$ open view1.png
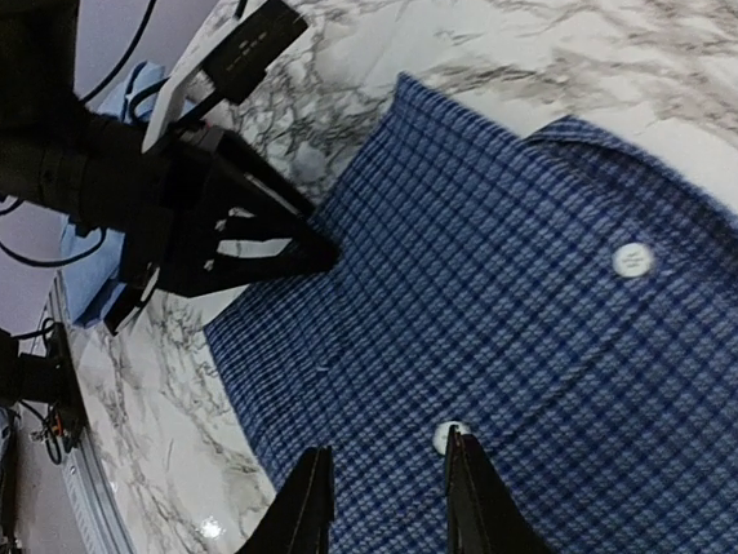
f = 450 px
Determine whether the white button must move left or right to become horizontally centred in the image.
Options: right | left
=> left
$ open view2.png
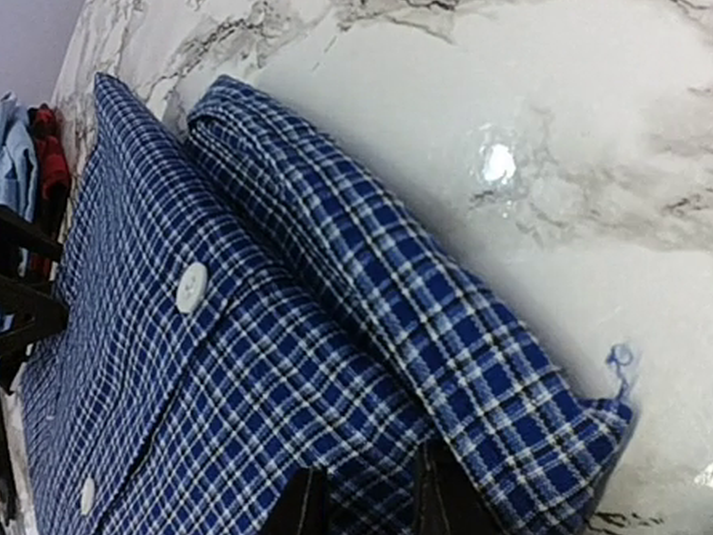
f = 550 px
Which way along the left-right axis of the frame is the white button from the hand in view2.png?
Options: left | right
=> left
